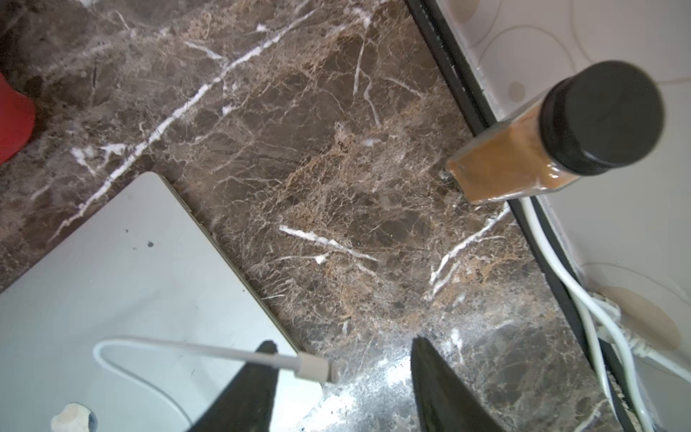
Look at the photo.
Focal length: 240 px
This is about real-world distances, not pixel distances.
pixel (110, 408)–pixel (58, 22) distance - 0.292 m
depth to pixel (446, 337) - 0.199 m
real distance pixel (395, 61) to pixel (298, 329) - 0.224 m
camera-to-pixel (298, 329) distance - 0.196 m
